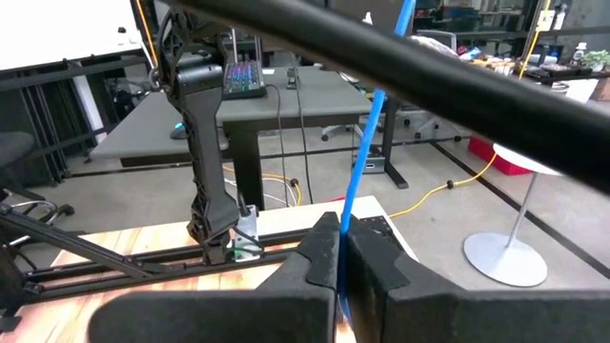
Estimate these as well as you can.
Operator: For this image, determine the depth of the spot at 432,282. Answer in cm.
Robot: 6.0 centimeters
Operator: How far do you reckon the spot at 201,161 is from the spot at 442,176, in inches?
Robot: 90.3 inches
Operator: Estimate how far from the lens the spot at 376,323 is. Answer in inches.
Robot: 2.6 inches
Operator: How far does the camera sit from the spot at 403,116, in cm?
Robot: 347.3 centimeters
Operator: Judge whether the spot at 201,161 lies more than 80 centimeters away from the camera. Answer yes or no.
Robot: no
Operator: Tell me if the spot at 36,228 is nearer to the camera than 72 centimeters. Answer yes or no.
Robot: yes
